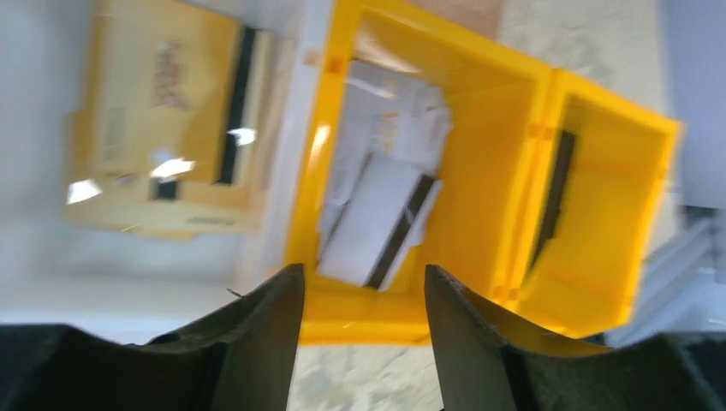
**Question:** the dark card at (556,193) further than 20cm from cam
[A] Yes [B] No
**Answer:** A

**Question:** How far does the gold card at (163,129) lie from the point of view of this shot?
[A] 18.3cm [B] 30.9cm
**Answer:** A

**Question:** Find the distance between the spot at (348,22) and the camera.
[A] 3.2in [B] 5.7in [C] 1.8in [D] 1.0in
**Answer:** B

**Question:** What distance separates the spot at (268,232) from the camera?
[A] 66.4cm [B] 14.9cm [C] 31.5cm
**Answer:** B

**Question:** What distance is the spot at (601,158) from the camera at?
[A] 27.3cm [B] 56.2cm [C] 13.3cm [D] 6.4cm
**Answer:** A

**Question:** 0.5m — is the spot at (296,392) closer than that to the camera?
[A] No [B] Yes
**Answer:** B

